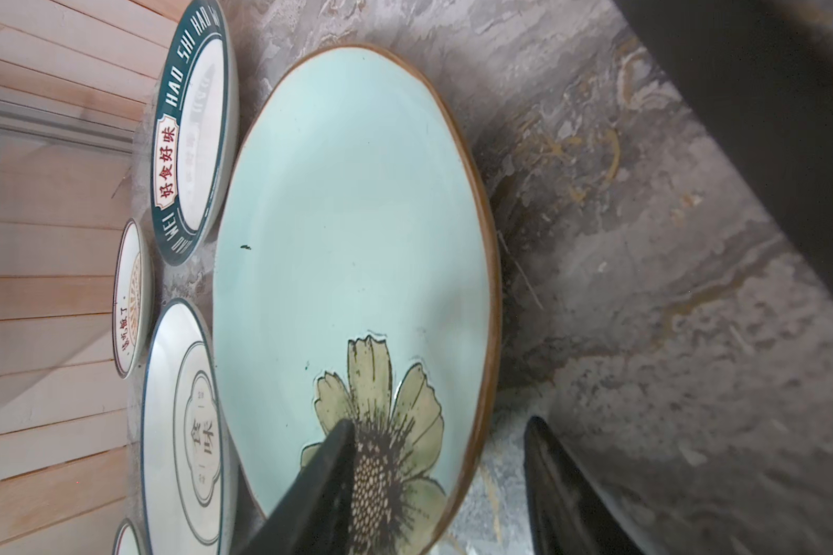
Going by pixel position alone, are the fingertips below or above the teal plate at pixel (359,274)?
below
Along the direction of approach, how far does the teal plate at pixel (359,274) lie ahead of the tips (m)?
0.066 meters
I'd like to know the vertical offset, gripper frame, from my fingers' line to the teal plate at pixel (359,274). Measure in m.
up by 0.007 meters
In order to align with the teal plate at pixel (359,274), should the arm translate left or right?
left
